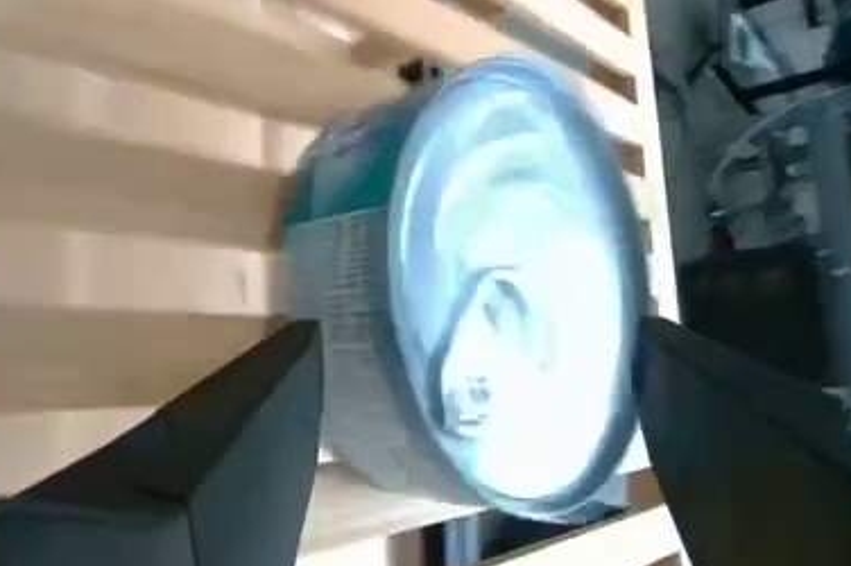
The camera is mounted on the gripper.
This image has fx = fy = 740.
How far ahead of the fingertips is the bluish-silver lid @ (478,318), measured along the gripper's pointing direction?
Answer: 0.013 m.
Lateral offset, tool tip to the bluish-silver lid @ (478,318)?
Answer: 0.001 m left.
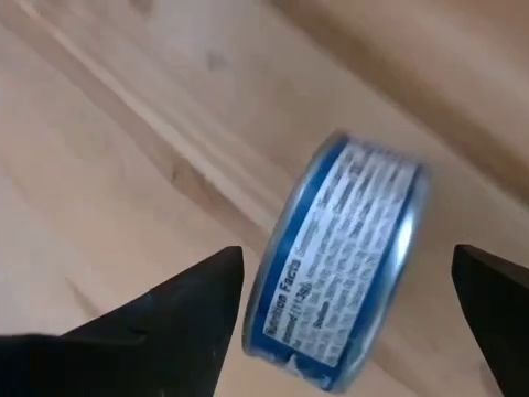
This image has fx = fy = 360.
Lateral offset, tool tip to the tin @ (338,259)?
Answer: 0.005 m left.
